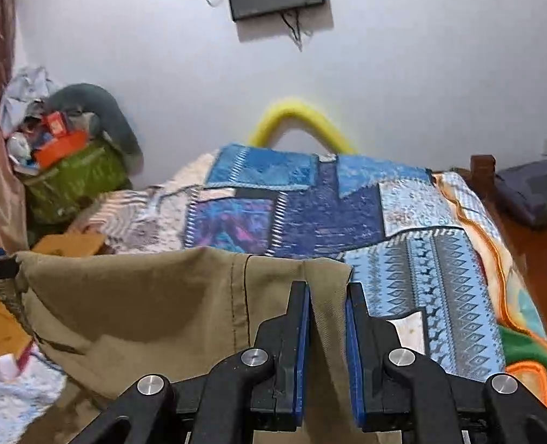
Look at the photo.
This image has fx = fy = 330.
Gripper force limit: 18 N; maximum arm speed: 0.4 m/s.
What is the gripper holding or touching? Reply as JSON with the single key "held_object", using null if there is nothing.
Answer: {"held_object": "tan cloth"}
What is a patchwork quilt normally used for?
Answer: It is normally used as a bed cover to keep someone warm.
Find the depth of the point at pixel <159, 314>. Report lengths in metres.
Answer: roughly 0.16 m
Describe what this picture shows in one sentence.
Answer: A gripper with dark jaws is at a piece of tan cloth in front of a blue patchwork cover, with a plain pale wall and some clutter behind.
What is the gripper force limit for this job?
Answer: 18 N
